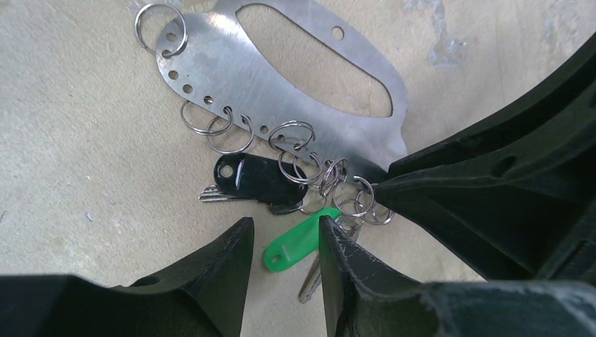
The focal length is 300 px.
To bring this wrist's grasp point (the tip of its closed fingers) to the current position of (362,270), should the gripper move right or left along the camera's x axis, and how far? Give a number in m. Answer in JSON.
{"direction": "right", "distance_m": 0.024}

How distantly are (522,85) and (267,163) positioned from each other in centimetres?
21.0

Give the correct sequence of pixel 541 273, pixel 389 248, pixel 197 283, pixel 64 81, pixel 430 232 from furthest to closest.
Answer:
pixel 389 248
pixel 430 232
pixel 64 81
pixel 541 273
pixel 197 283

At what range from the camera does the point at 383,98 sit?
0.600 ft

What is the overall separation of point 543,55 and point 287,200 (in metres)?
0.240

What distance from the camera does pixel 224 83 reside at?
0.148m

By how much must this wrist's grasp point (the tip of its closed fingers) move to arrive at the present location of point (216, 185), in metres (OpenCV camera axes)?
(-0.035, -0.018, 0.000)

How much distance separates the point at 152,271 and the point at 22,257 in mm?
49

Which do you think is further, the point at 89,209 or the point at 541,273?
the point at 89,209

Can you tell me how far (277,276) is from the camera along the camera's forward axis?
0.161 m

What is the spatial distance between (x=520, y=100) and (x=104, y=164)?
0.576 ft

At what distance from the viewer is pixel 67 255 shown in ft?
0.416

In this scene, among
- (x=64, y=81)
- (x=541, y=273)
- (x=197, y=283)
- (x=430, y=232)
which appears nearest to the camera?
(x=197, y=283)

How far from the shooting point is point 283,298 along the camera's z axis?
6.41 inches

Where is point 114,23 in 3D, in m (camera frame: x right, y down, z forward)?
(-0.082, -0.065, 0.131)

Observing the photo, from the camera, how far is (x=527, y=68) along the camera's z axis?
0.230 metres

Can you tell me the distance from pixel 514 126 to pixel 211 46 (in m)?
0.136

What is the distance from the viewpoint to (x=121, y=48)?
13.2 cm

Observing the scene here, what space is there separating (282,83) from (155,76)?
6.1 cm

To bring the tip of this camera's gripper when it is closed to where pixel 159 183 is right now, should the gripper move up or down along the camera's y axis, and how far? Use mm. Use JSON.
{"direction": "up", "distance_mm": 19}

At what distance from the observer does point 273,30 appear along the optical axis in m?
0.157

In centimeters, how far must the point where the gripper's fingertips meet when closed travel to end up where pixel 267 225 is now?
1.5

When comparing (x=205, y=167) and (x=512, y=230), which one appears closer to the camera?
(x=512, y=230)

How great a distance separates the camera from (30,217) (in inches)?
4.80

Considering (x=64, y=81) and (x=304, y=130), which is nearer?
(x=64, y=81)

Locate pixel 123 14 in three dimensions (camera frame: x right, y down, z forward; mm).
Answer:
(-79, -70, 132)

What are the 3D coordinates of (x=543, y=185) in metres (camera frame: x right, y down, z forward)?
(0.071, 0.004, 0.088)
